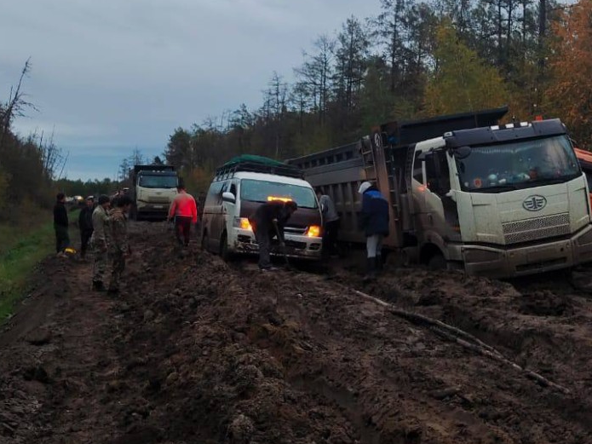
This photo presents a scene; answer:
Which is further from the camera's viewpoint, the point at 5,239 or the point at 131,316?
the point at 5,239

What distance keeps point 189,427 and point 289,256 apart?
9692mm

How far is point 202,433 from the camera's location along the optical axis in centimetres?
504

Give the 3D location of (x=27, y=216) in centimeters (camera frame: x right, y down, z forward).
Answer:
(-1898, -36, 5195)

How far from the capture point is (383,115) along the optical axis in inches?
1603

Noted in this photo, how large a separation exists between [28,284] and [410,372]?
12377 mm

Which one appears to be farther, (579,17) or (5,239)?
(5,239)

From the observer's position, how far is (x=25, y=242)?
103 feet

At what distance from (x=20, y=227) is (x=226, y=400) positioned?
41.0 m

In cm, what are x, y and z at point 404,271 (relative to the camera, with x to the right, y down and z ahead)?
(188, 86, 1270)

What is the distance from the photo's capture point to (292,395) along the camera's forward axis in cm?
549

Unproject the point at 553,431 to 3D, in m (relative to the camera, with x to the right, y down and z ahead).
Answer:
(1.66, 1.35, 4.71)

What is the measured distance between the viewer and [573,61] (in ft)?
63.0

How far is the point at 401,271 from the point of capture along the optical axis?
12.7 meters

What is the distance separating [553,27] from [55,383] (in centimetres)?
1952

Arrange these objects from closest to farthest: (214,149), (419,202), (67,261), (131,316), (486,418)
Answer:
(486,418), (131,316), (419,202), (67,261), (214,149)

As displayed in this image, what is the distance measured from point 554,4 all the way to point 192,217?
65.4 ft

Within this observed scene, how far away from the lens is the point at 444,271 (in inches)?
463

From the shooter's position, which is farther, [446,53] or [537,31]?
[537,31]

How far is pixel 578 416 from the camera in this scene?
5.01 meters

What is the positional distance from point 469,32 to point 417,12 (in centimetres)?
640

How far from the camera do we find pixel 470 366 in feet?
20.8

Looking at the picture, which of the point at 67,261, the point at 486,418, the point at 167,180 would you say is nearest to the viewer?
the point at 486,418
